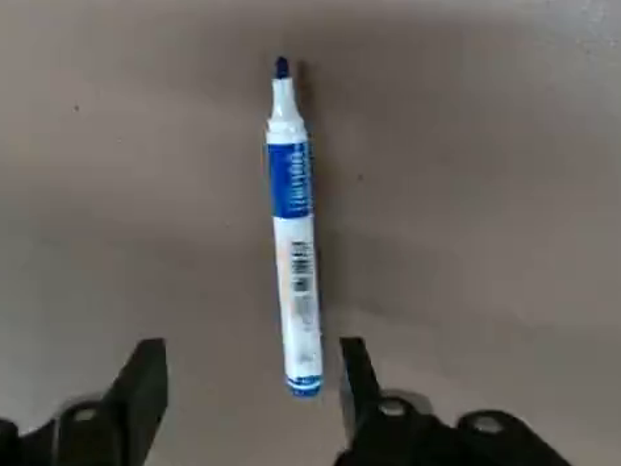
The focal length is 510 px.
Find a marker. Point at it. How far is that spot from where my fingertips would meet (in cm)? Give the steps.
Where the fingertips would meet: pixel (255, 356), depth ≈ 15.6 cm
Marker: pixel (291, 229), depth ≈ 19.1 cm
Forward = object depth - fingertip depth = 19.1 - 15.6 = 3.5 cm
Right of the fingertips ≈ 1.2 cm
Down from the fingertips ≈ -3.5 cm
Distance = √(forward² + right² + down²) = √(3.5² + 1.2² + (-3.5)²) = 5.1 cm
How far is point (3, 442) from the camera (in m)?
0.100
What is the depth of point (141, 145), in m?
0.215
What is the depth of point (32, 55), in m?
0.220
